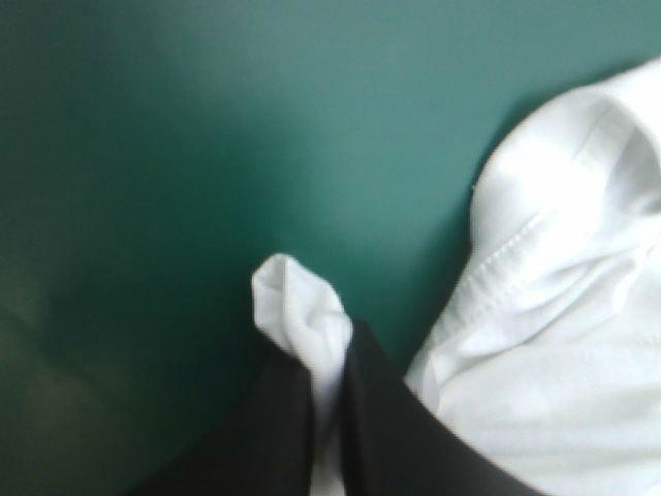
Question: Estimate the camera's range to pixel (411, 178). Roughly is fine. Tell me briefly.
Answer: Roughly 0.13 meters.

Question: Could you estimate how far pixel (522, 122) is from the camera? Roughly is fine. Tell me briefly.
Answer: It's about 0.12 meters away.

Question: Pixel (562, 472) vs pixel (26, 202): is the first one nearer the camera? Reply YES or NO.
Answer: NO

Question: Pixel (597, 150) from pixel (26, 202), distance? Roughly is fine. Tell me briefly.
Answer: Roughly 0.13 meters.

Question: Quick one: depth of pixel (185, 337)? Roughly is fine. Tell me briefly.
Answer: About 0.12 meters.

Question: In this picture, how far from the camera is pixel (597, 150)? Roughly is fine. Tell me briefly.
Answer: 0.12 meters, roughly.

